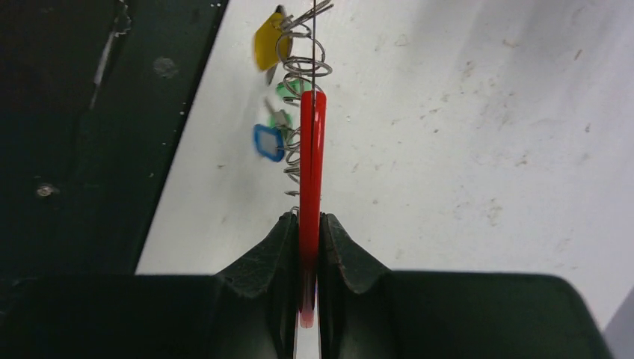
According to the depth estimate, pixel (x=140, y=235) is 28.0 cm from the camera.
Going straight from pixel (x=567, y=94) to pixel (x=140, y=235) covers 46.5 cm.
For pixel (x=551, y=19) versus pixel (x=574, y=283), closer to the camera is pixel (x=551, y=19).
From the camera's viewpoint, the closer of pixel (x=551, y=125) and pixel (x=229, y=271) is pixel (x=229, y=271).
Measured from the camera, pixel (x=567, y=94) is 35.9 cm away.
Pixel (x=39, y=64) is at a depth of 22.4 cm.
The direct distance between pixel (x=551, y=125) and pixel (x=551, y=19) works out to 11.3 cm.
